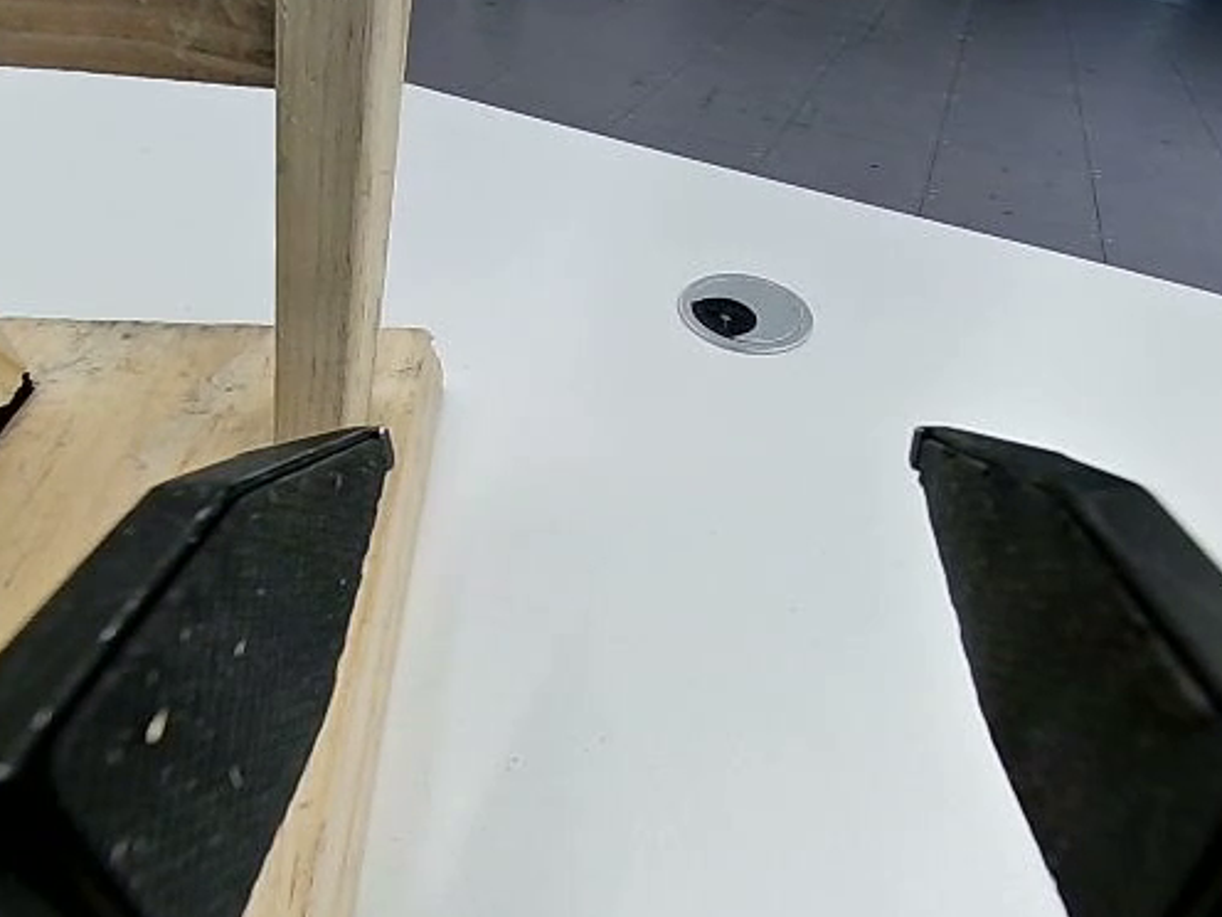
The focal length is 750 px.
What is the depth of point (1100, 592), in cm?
6.2
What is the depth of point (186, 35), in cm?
14.4
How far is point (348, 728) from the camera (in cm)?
15.9
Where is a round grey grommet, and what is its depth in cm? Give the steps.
Position in the image: (747, 314)
Endpoints: (681, 314), (811, 314)
Apparent size = 811 - 681 = 130 px
Real size ≈ 5.9 cm
Depth = focal length · real size / apparent size = 750 · 5.9 / 130 = 34.0 cm
